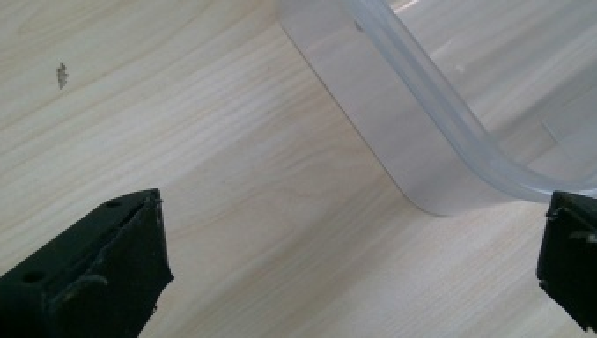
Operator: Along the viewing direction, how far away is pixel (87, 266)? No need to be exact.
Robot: 7 centimeters
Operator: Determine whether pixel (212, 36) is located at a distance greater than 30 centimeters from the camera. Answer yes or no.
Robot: No
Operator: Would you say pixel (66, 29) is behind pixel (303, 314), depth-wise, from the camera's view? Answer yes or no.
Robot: Yes
